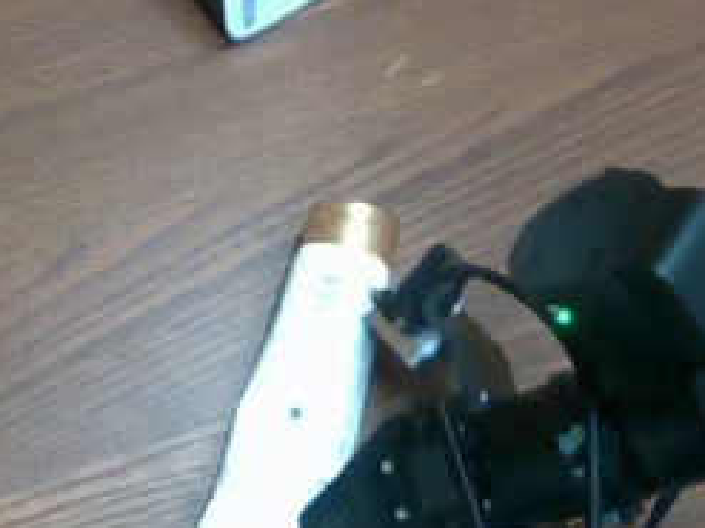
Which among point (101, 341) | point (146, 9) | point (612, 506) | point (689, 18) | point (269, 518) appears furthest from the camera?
point (689, 18)

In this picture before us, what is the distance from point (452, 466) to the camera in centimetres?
38.4

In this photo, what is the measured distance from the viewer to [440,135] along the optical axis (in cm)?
56.2

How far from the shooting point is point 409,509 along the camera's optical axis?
1.331 ft

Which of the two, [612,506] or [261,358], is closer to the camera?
[612,506]

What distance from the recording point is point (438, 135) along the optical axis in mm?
562

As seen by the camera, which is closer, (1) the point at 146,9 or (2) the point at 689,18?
(1) the point at 146,9

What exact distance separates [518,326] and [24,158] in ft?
0.953

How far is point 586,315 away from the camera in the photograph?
0.332 m

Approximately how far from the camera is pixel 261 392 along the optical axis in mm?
471

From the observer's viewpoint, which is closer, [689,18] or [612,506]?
[612,506]

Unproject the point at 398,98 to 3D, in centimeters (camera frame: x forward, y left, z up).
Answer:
(56.7, -2.3, 9.5)

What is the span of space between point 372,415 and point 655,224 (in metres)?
0.216

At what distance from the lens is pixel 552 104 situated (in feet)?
1.907

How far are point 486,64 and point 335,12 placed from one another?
9.5 centimetres

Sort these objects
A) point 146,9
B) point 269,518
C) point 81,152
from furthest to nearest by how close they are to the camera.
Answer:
point 146,9
point 81,152
point 269,518

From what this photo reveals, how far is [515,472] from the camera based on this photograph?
0.382 m

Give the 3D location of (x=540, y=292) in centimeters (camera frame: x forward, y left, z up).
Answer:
(33.4, -6.2, -1.1)

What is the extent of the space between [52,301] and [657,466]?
30.5 cm

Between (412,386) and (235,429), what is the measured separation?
98mm

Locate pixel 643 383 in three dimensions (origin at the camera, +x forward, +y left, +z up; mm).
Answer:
(344, -99, -43)

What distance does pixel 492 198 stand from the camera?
552mm

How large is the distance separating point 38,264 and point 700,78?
40.2 centimetres
